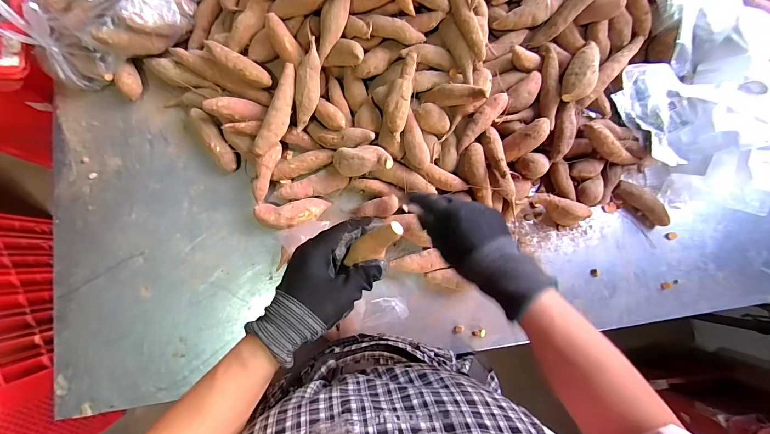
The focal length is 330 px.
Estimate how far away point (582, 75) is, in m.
0.52
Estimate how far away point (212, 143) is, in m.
0.53
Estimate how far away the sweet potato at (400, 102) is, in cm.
51.2
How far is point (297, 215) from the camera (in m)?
0.52
